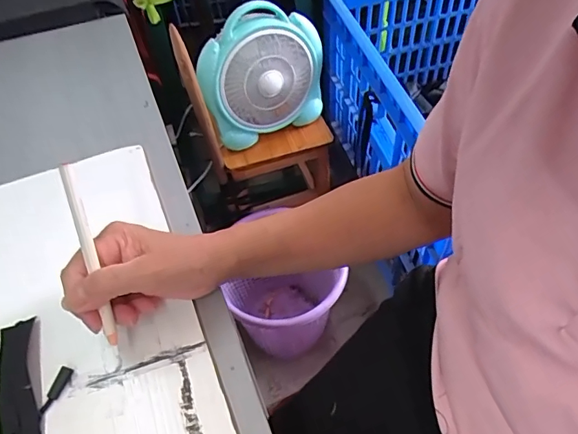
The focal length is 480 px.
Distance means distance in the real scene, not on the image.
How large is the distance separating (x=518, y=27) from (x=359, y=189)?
0.213 meters

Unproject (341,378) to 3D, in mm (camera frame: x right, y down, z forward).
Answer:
(57, 174, 506)

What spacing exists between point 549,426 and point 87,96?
0.770 meters

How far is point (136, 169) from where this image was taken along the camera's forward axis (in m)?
0.543

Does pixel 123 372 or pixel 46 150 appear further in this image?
pixel 46 150

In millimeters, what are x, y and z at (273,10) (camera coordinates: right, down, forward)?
(-26, -355, 825)

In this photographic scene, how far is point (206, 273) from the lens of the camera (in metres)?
0.375

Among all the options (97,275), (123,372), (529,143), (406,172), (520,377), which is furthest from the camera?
(406,172)

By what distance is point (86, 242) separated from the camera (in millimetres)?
348

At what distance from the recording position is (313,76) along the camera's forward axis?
35.48 inches

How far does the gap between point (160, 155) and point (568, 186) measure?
84.8 cm

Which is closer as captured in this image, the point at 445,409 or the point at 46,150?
the point at 445,409

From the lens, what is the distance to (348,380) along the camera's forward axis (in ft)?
1.654

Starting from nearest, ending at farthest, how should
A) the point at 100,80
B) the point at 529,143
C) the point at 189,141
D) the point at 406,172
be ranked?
the point at 529,143 < the point at 406,172 < the point at 100,80 < the point at 189,141

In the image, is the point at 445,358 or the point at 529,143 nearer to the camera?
the point at 529,143

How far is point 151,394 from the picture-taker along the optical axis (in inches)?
14.20

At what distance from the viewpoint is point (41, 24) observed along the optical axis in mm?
639

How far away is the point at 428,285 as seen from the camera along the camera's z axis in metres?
0.493

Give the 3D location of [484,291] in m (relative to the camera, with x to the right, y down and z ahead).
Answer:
(0.124, 0.047, 0.296)

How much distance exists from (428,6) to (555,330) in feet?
3.328

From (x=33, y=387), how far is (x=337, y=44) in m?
0.883

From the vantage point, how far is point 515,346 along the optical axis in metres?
0.281
